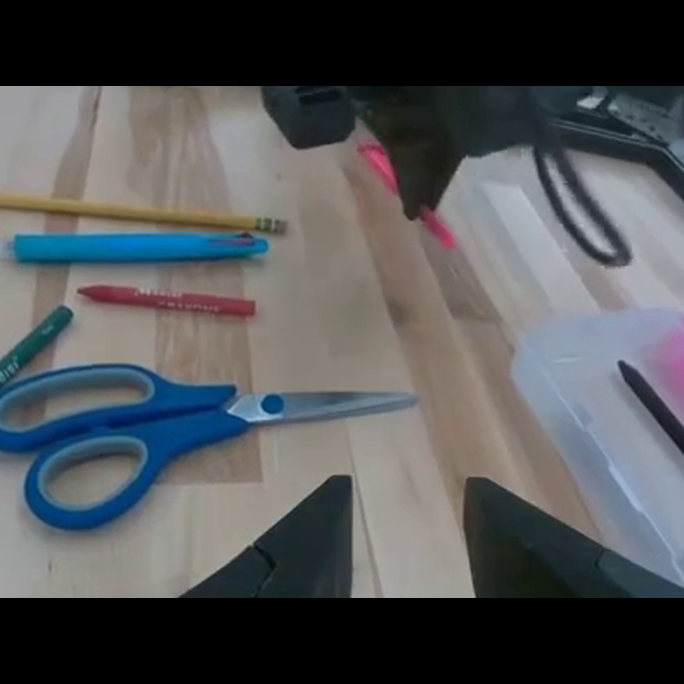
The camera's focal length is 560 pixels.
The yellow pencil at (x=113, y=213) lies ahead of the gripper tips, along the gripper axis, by 24.8 centimeters.
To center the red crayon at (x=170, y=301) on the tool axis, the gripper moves 10.9 centimeters to the left and 0.2 centimeters up.
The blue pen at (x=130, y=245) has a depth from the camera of 30.2 centimeters.
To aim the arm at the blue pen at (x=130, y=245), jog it 13.3 centimeters to the left and 2.8 centimeters up.
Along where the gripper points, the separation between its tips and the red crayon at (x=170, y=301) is 19.8 centimeters.
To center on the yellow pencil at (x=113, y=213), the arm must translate left.
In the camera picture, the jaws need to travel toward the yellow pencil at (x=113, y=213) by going up.
